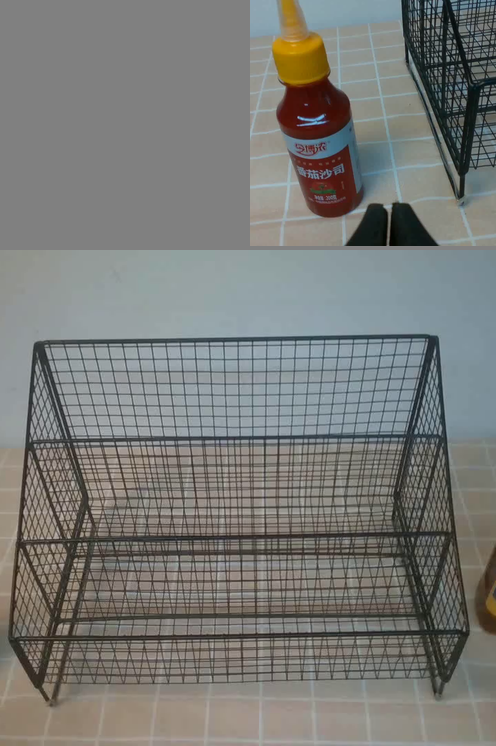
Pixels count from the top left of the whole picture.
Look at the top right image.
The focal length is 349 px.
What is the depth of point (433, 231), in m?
0.270
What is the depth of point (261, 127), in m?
0.379
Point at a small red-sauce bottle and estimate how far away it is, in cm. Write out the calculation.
Position in the image: (318, 129)
Endpoints: (276, 112), (349, 101)
Apparent size = √((349 - 276)² + (112 - 101)²) = 74 px
Real size ≈ 4.8 cm
Distance = focal length · real size / apparent size = 349 · 4.8 / 74 = 22.6 cm
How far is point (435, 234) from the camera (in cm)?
26.8
